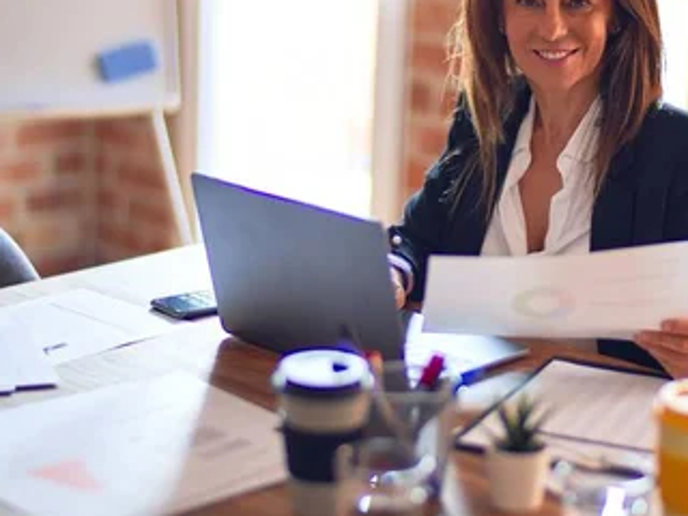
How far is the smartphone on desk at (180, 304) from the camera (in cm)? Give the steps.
Endpoints: (151, 310), (215, 300)
Physical span ~ 8.4 cm
Span in pixels = sqrt((215 - 151)**2 + (310 - 300)**2) = 65 px
Focal length ~ 1690 px
Depth = focal length * physical span / span in pixels = 1690 * 8.4 / 65 = 218.4 cm
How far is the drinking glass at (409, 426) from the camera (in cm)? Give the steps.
Endpoints: (434, 353), (434, 499)
Physical span ~ 13.8 cm
Span in pixels = 499 - 353 = 146 px
Depth = focal length * physical span / span in pixels = 1690 * 13.8 / 146 = 159.7 cm
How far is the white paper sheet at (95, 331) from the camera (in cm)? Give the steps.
Endpoints: (0, 312), (170, 326)
Physical span ~ 21.8 cm
Span in pixels = sqrt((170 - 0)**2 + (326 - 312)**2) = 171 px
Depth = focal length * physical span / span in pixels = 1690 * 21.8 / 171 = 215.5 cm
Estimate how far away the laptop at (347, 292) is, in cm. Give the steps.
Endpoints: (207, 266), (522, 351)
Physical span ~ 37.6 cm
Span in pixels = sqrt((522 - 207)**2 + (351 - 266)**2) = 326 px
Depth = focal length * physical span / span in pixels = 1690 * 37.6 / 326 = 194.9 cm
